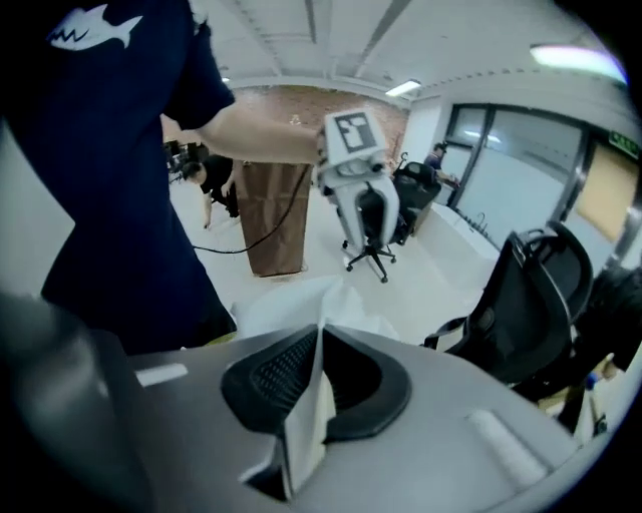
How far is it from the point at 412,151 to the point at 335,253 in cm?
342.3

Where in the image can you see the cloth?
[312,395]

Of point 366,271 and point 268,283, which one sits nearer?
point 268,283

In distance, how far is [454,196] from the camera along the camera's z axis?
2230 mm

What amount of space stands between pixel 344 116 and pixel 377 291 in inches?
57.42

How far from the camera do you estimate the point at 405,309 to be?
126.8 cm

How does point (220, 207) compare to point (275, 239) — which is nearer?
point (275, 239)

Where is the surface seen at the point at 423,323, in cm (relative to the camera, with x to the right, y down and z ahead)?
(94.3, 67.3, 116.2)

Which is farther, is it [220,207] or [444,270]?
[220,207]

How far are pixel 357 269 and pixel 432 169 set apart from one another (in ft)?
4.082

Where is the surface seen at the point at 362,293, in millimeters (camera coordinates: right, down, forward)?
(380, 398, 1353)

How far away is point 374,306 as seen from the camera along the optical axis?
1264mm

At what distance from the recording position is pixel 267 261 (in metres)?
1.023

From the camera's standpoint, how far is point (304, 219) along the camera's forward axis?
35.84 inches

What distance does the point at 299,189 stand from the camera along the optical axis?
0.781m

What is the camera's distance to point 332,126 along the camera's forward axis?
155 mm

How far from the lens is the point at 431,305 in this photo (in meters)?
1.324

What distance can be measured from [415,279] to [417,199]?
90.0 centimetres
